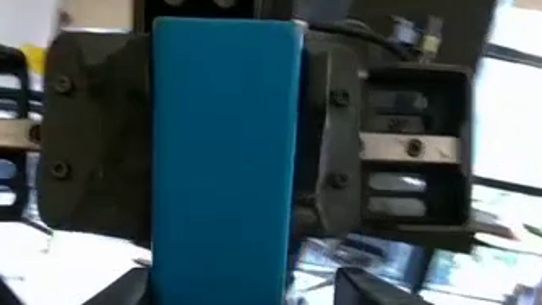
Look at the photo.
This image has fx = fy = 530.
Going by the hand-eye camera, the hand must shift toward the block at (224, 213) up.
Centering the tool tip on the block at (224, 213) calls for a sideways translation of 0.2 inches left.
